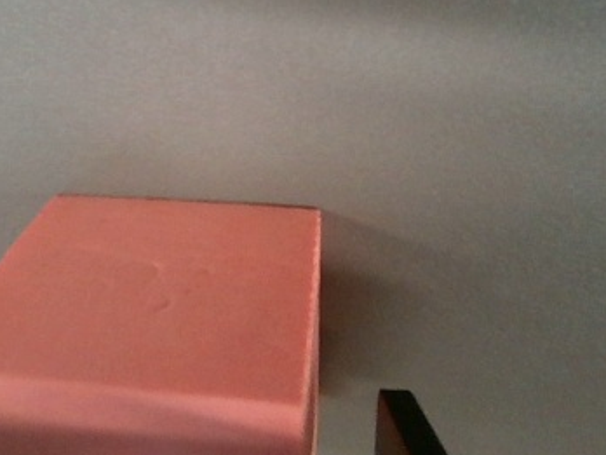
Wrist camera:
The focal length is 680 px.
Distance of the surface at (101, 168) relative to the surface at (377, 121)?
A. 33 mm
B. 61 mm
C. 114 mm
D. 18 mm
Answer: B
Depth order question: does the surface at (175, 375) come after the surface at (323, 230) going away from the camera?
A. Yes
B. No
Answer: B
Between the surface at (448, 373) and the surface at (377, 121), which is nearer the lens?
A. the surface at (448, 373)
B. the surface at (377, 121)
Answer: B
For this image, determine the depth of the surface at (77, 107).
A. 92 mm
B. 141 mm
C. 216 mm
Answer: B
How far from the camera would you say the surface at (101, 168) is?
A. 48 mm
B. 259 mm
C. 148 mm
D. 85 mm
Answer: C
